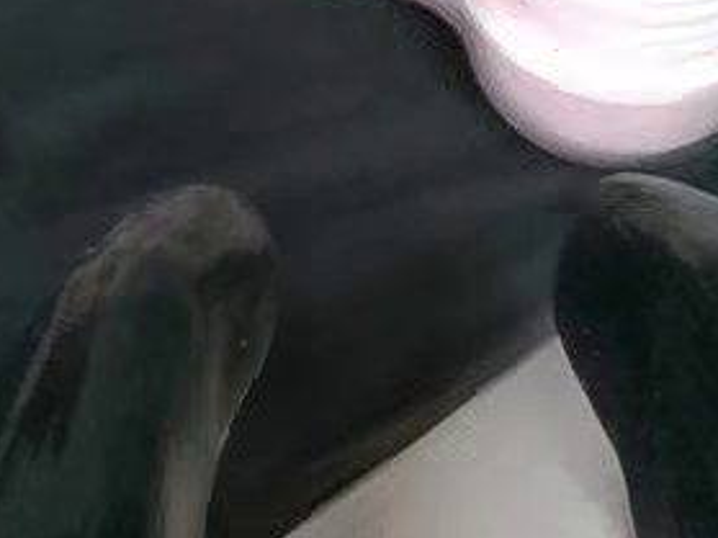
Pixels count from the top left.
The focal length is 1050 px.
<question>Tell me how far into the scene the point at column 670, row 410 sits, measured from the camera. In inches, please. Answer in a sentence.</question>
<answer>Measured from the camera, the point at column 670, row 410 is 3.1 in away.</answer>
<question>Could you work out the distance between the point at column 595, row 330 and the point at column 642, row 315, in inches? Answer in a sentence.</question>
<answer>The point at column 595, row 330 and the point at column 642, row 315 are 0.4 in apart.</answer>
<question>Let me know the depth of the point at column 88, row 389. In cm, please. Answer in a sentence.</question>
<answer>The point at column 88, row 389 lies at roughly 6.6 cm from the camera.</answer>
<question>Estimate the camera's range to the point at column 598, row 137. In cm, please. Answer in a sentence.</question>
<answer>Measured from the camera, the point at column 598, row 137 is 19.1 cm away.</answer>
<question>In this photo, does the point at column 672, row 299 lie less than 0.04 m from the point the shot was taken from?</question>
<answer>No</answer>
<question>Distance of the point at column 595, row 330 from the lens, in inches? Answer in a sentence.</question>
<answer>The range from the camera to the point at column 595, row 330 is 3.6 in.</answer>
